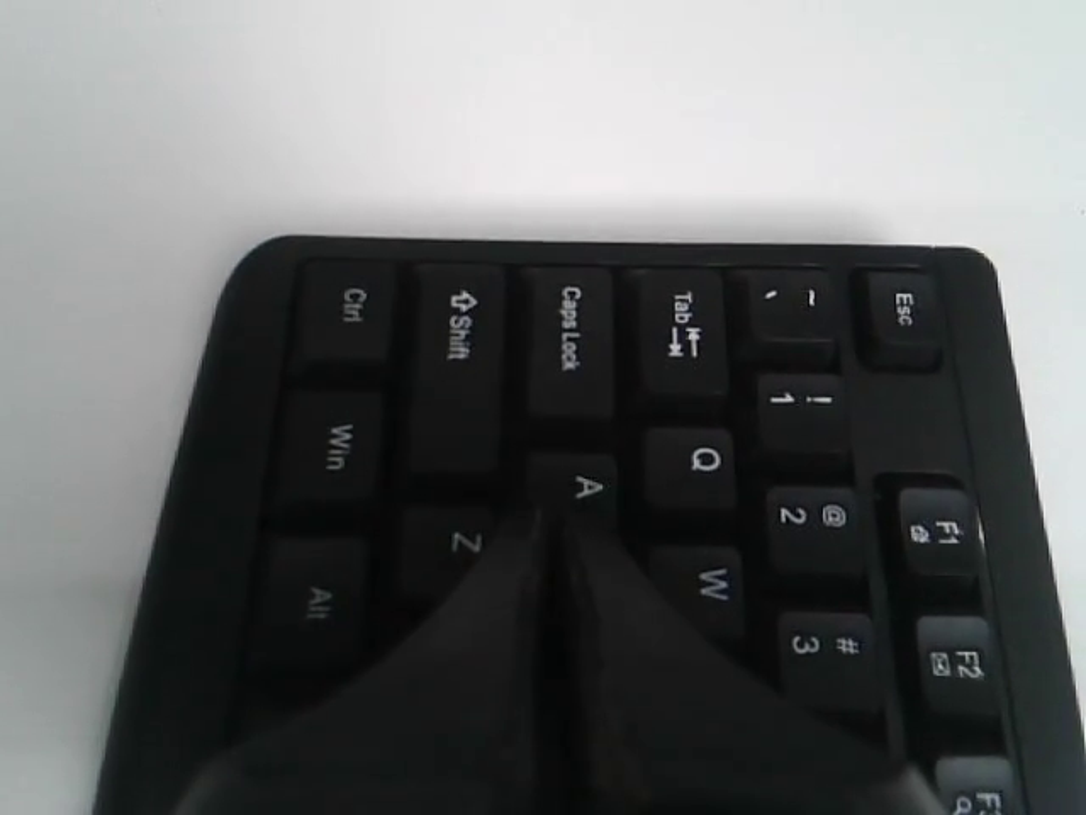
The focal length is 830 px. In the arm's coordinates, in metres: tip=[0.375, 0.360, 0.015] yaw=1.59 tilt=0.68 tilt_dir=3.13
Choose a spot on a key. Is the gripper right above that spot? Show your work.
Key: pixel (589, 486)
Going straight down, the gripper lands at: (544, 614)
Offset right in the picture ≈ 0.006 m
Offset up in the picture ≈ 0.019 m
Picture right, in the arm's axes = (cos(yaw), sin(yaw)) = (cos(1.59), sin(1.59)) = (-0.019, 1.000)
Picture up, in the arm's axes = (-sin(yaw), cos(yaw)) = (-1.000, -0.019)
Move = offset right × picture right + offset up × picture up = 0.006 × (-0.019, 1.000) + 0.019 × (-1.000, -0.019) = (-0.019, 0.006) m
Target = tip + move = (0.375, 0.360) + (-0.019, 0.006) = (0.356, 0.366) m
Distance to move = √((-0.019)² + 0.006²) = 0.01992 m
Lined up (within 0.02 m)? 0.01992 < 0.02, so yes
